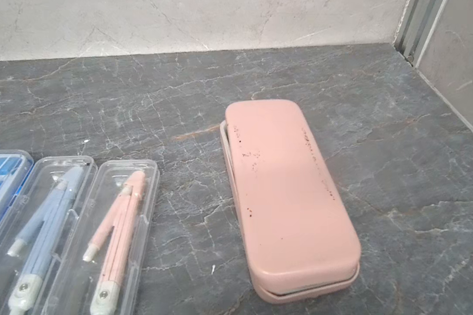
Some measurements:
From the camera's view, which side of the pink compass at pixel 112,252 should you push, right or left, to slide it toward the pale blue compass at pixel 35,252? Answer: right
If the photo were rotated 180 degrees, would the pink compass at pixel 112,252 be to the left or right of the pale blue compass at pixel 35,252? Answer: left
